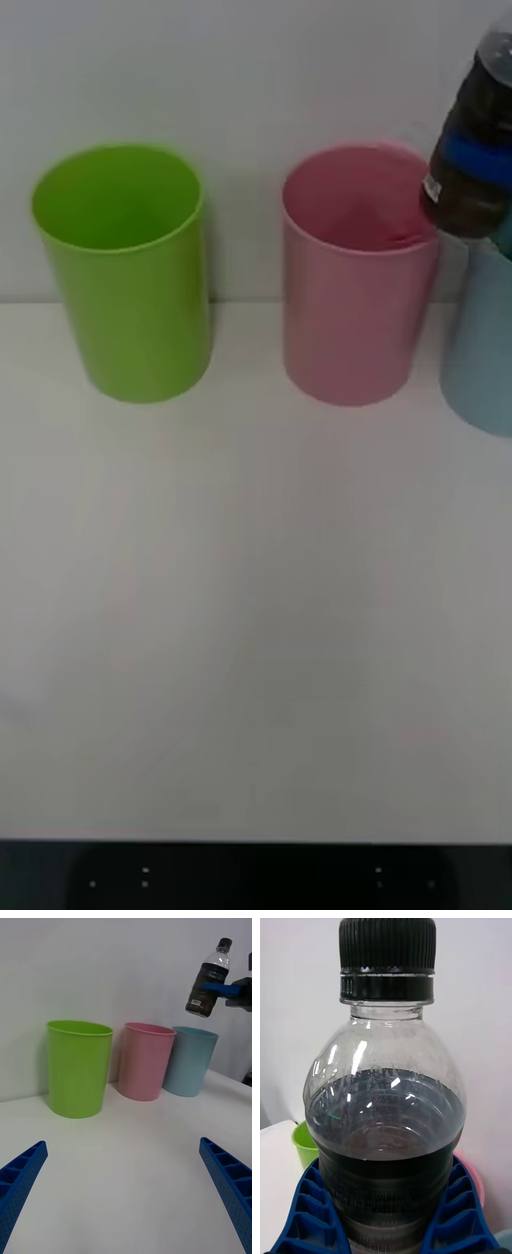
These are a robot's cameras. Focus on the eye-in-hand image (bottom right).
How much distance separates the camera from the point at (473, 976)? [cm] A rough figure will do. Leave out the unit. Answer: 24
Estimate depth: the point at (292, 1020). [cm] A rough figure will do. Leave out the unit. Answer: 63
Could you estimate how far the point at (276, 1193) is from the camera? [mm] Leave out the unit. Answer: 565
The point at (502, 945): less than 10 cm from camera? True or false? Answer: False
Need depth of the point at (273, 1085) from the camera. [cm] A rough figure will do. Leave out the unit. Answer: 102
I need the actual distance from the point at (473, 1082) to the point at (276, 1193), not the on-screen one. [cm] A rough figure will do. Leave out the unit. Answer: 59
